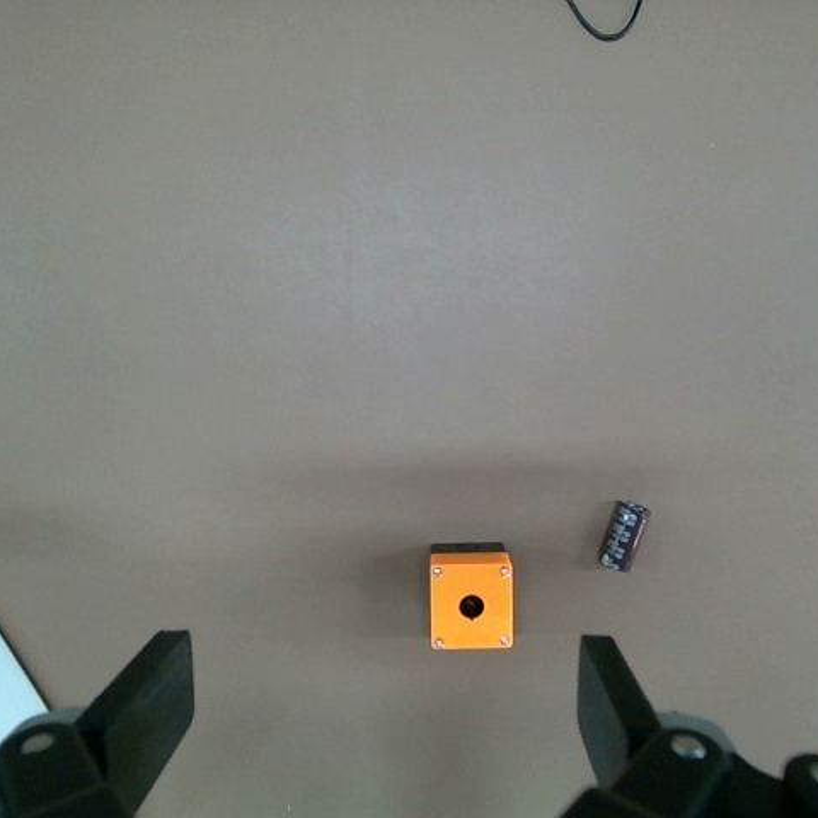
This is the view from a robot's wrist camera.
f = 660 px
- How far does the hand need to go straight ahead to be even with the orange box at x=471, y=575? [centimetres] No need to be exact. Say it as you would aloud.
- Forty centimetres
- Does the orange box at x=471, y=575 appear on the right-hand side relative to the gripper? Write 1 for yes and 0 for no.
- 1
